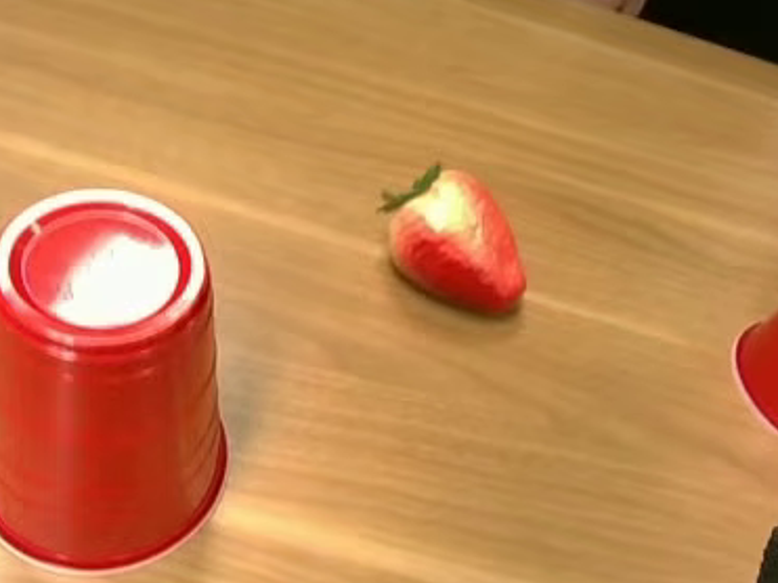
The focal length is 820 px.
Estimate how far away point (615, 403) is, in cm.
39.9
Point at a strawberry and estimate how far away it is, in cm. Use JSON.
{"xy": [458, 242], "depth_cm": 38.8}
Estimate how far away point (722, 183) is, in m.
0.547
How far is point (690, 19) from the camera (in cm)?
71.5
